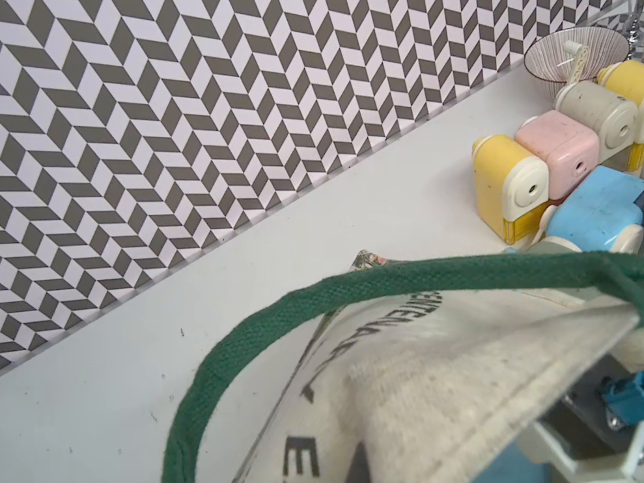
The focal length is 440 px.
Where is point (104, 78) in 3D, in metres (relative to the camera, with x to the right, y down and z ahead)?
(-0.232, -0.164, 0.485)

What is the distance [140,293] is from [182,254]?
0.07 meters

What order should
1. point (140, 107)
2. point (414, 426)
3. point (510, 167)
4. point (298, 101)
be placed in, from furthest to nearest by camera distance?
point (298, 101) → point (140, 107) → point (510, 167) → point (414, 426)

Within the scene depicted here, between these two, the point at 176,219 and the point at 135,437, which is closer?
the point at 135,437

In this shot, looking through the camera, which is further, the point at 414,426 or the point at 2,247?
the point at 2,247

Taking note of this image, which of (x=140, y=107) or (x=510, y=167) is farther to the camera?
(x=140, y=107)

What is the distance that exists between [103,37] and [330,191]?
34.1 centimetres

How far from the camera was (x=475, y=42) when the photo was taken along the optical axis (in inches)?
26.02

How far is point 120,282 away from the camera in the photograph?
0.62 m

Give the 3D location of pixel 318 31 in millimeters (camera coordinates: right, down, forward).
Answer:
(-1, -245, 550)

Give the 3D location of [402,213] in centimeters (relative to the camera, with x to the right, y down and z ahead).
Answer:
(11.4, -3.6, 60.0)

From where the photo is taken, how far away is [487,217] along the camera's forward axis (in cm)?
51.3

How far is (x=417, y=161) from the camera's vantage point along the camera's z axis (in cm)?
66.5

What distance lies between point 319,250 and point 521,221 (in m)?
0.25

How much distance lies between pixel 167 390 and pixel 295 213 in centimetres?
29.0

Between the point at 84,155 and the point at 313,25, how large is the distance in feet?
1.01

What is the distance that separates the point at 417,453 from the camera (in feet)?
0.25

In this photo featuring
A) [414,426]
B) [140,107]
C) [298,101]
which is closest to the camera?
[414,426]

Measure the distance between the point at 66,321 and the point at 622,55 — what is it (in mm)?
808

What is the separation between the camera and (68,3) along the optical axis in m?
0.44

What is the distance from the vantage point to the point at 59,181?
52.4 centimetres

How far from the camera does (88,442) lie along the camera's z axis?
46.3 cm

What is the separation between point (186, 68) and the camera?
0.51 metres
